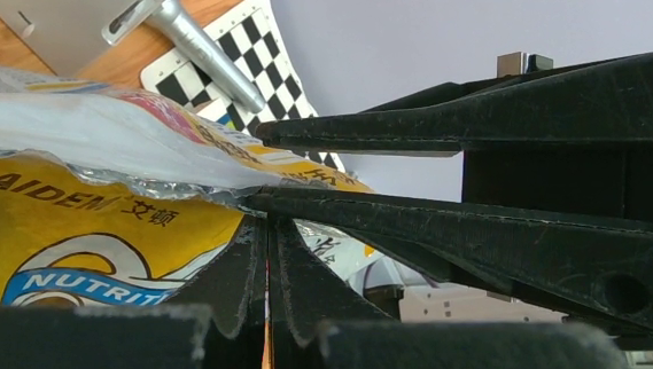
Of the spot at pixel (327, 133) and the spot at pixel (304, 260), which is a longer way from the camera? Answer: spot at pixel (327, 133)
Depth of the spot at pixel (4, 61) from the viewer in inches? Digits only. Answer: 13.8
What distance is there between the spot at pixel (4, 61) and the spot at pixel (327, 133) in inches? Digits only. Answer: 13.8
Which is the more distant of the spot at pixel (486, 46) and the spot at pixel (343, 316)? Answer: spot at pixel (486, 46)
